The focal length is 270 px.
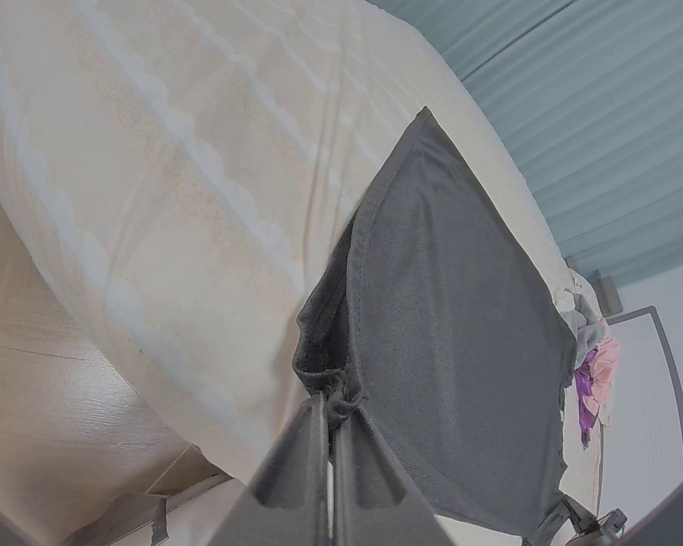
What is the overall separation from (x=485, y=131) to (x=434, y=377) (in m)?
0.955

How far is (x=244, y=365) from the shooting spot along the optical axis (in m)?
0.115

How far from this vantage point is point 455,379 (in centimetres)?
20.7

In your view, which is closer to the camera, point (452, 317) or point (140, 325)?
point (140, 325)

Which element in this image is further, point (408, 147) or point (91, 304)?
point (408, 147)

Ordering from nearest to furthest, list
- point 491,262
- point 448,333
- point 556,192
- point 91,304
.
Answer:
point 91,304, point 448,333, point 491,262, point 556,192

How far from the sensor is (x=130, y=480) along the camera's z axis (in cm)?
31.3

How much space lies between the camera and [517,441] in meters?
0.252

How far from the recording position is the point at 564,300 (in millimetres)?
613

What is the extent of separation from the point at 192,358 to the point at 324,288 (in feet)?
0.243

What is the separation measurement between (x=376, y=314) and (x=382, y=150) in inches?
6.62

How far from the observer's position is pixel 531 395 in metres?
0.308

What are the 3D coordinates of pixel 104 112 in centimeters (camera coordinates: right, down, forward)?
(-12.0, -8.1, 9.5)

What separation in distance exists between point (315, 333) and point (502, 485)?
0.270 metres

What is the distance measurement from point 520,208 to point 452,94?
38.9 cm

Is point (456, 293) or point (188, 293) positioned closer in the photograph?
point (188, 293)

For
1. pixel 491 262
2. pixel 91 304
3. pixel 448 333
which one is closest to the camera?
pixel 91 304

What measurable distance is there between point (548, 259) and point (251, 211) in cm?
97.2

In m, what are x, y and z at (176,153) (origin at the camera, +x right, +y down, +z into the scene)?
(-0.084, -0.060, 0.117)

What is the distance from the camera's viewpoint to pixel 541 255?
0.684 meters

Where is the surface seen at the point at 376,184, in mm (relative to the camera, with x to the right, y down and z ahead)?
(30, -75, 223)

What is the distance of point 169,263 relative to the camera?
10.5cm

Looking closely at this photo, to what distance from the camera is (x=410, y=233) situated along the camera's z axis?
233 millimetres
